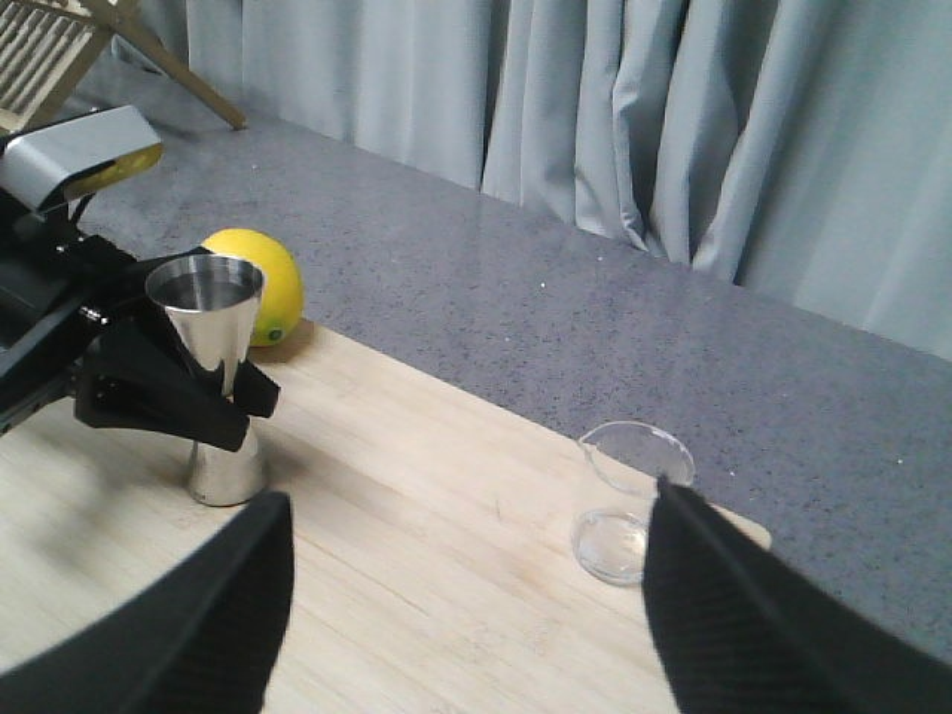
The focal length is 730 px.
> answer left or right: which way must the lemon seen at (x=283, y=296) move to be horizontally centred in the image?
right
> Looking at this photo, which direction (right or left) should the gripper shift to avoid the jigger seen at (x=206, y=293)?
right
